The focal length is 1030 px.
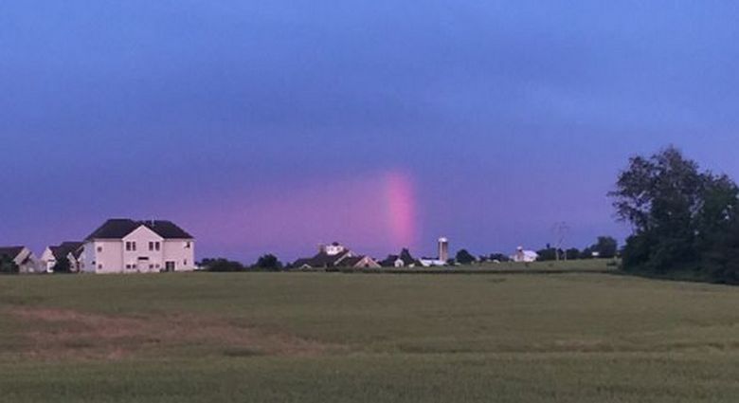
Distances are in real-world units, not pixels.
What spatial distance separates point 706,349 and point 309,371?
46.0 ft

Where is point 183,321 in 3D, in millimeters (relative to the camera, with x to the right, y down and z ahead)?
(-7623, 4927, 42156)

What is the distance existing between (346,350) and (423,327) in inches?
347

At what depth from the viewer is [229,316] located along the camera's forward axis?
44625mm

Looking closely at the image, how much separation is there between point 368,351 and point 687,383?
1259 centimetres

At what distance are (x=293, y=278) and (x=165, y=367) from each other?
58868 millimetres

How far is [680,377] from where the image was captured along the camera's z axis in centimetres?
1861

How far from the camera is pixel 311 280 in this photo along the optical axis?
7725 cm

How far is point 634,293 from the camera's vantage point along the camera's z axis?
66000 mm

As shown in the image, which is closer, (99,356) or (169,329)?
(99,356)

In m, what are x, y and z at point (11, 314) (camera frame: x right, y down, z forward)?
(-15.76, 4.97, 45.38)

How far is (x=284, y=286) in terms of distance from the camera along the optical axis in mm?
68938

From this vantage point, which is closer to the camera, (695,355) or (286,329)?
(695,355)

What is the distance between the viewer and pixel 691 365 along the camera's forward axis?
820 inches

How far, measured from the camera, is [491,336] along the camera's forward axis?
3397cm

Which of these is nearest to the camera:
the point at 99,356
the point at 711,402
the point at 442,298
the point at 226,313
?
the point at 711,402

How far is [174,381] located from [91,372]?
8.70 ft

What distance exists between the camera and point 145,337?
35438 millimetres

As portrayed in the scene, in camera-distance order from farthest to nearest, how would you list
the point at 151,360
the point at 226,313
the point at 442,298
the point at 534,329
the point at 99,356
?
1. the point at 442,298
2. the point at 226,313
3. the point at 534,329
4. the point at 99,356
5. the point at 151,360

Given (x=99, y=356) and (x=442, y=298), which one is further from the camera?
(x=442, y=298)

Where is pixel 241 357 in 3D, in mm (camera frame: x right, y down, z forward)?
(-3257, 3943, 26125)

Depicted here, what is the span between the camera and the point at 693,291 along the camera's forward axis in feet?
233

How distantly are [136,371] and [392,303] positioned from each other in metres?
35.6
